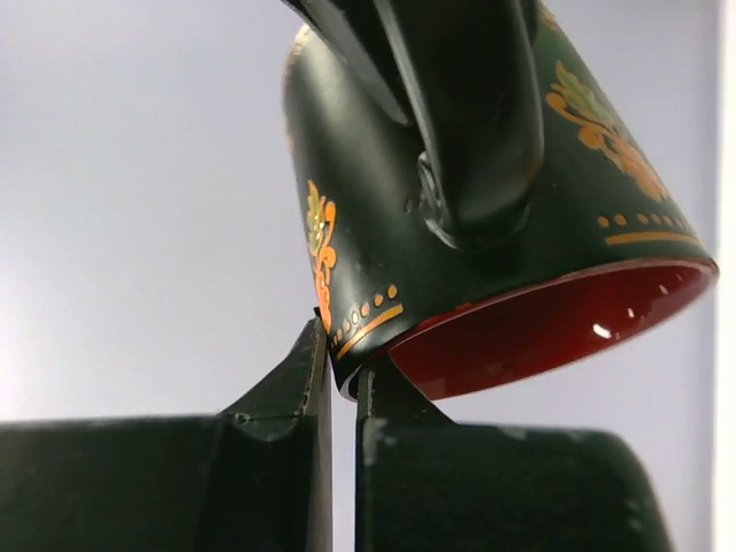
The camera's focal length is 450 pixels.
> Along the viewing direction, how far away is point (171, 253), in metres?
0.65 metres
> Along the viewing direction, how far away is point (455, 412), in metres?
0.67 metres
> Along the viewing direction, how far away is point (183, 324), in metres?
0.65 metres
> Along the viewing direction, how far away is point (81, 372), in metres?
0.68 metres
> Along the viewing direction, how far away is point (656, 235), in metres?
0.10 metres
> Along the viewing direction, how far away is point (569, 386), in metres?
0.64 metres
